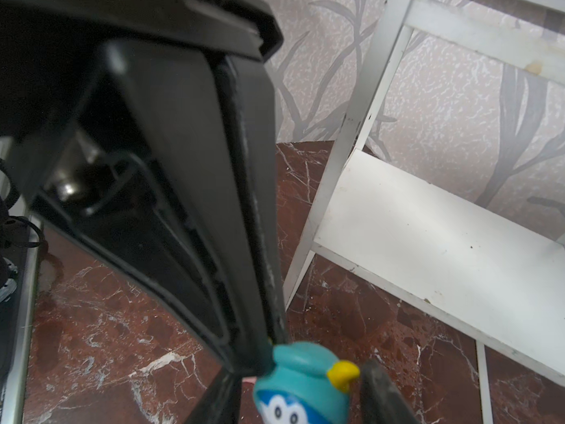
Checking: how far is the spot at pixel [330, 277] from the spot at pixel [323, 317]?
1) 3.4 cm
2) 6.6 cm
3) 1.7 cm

2)

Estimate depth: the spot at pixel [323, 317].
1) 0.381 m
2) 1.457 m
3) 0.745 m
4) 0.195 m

1)

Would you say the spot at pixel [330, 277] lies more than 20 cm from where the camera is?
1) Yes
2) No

1)

